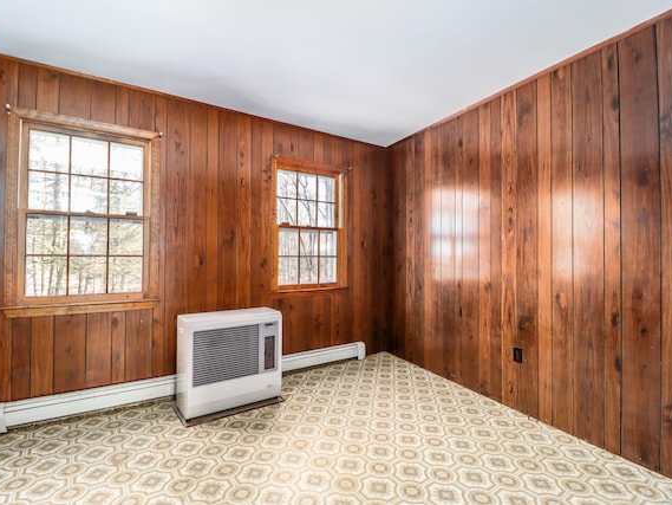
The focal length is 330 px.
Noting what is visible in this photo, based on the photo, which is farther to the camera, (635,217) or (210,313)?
(210,313)

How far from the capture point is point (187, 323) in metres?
2.35

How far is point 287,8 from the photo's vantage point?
1.77 metres

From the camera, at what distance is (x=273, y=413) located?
8.14 feet

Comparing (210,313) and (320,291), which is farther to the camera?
(320,291)

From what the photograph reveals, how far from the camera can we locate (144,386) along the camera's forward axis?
259 centimetres

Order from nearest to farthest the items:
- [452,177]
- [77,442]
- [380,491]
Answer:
[380,491]
[77,442]
[452,177]

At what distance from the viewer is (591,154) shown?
2144 millimetres

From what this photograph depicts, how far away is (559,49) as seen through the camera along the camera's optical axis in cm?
212

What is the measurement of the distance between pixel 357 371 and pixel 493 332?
1.36 metres

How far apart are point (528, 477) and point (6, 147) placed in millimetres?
3819

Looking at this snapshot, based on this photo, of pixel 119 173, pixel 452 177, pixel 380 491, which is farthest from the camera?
pixel 452 177

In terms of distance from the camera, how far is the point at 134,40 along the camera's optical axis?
2026 mm

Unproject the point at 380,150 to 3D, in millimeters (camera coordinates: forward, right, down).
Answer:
(3979, 540, -1234)

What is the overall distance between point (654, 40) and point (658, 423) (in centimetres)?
213

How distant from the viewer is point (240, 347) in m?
2.53

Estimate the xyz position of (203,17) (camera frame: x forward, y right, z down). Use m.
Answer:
(1.83, -0.75, -1.33)

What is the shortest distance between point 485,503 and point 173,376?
7.83 ft

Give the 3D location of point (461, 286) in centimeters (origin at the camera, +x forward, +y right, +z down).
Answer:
(305, 116, 32)

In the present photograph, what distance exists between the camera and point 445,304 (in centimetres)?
320

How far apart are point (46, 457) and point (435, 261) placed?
10.7 feet

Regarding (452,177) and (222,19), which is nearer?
(222,19)

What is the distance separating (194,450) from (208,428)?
25cm
